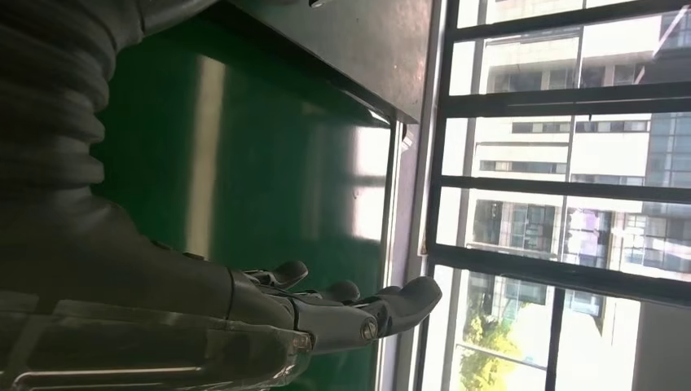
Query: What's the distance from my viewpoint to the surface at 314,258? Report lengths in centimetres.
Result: Maybe 51.0 cm.
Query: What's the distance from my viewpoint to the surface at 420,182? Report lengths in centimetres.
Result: Maybe 251.6 cm.
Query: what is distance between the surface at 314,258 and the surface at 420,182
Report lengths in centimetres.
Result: Around 210.0 cm, point to point.
